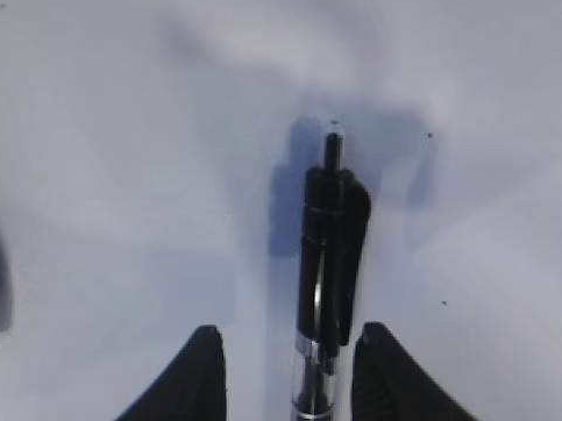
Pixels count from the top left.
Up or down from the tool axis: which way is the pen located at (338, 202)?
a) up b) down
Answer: a
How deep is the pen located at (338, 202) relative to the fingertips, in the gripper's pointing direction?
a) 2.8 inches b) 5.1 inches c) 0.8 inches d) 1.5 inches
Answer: c
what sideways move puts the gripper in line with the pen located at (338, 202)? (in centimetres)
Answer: 1.2 centimetres to the right
